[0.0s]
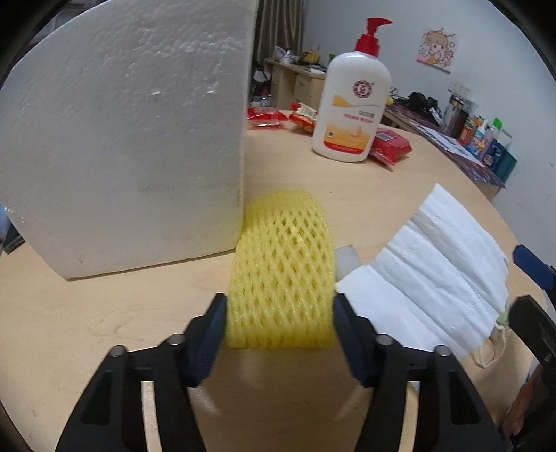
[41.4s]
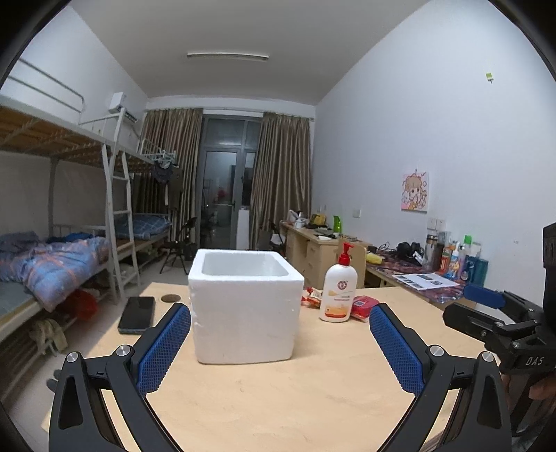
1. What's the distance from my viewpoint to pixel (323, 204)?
321.6 cm
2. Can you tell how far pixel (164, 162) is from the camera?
246.7 cm
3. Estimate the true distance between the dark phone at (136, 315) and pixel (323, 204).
309.9 cm
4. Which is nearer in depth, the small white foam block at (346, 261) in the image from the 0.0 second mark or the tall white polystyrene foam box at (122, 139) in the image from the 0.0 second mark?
the tall white polystyrene foam box
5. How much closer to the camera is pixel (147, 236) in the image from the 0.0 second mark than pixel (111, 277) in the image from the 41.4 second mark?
137.9 cm
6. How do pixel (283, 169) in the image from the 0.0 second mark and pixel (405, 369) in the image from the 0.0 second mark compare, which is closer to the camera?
pixel (405, 369) in the image from the 0.0 second mark
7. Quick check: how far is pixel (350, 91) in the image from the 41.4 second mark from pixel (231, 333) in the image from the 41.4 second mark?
306.5 cm
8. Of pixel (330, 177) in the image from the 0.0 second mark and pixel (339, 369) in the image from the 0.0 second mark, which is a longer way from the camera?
pixel (330, 177) in the image from the 0.0 second mark
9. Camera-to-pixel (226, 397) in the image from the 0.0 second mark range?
8.8 cm
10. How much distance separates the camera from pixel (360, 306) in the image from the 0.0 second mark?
12.0 cm
